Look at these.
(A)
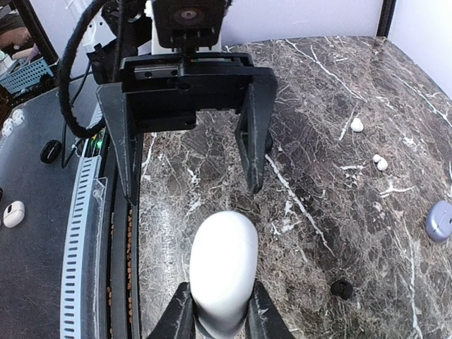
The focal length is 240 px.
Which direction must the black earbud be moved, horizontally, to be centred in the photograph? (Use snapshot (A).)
left
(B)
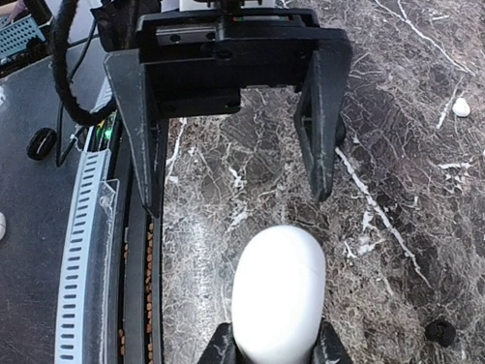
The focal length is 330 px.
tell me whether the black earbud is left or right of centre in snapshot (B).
right
